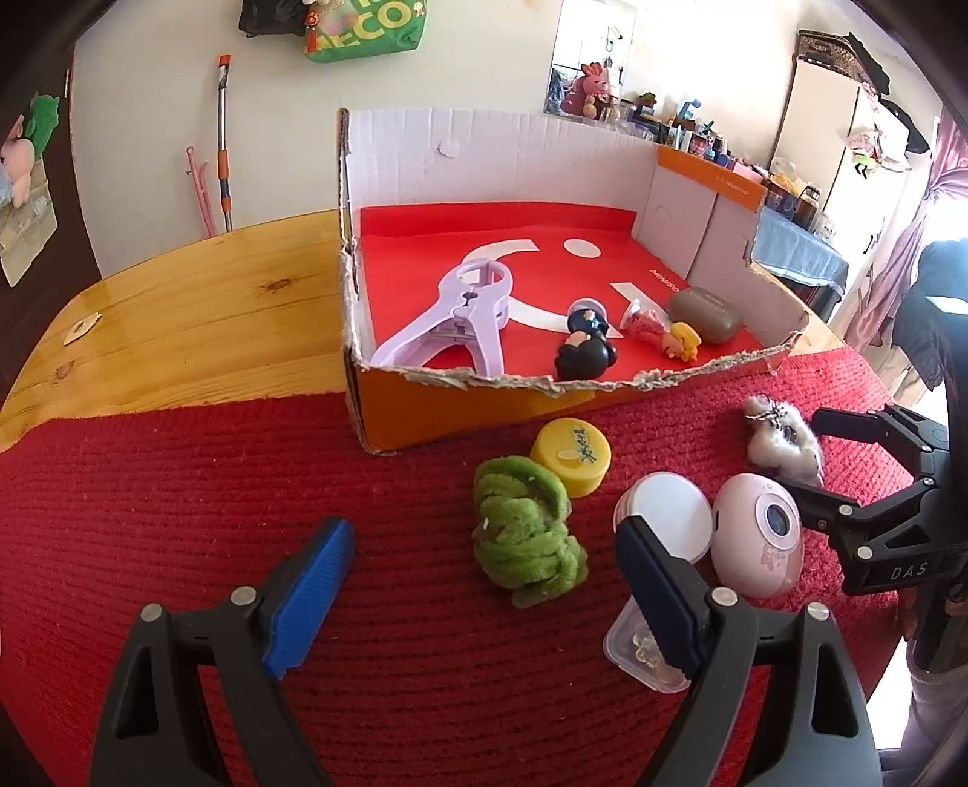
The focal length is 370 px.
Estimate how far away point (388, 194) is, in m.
0.233
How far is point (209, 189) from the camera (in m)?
0.763
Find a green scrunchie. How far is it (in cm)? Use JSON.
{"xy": [527, 539], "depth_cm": 9.6}
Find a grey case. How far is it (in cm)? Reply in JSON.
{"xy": [705, 315], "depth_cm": 19.9}
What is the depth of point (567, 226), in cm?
29.8
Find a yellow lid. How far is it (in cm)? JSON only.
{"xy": [572, 457], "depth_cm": 13.0}
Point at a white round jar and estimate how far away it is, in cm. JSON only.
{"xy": [666, 515], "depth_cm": 11.8}
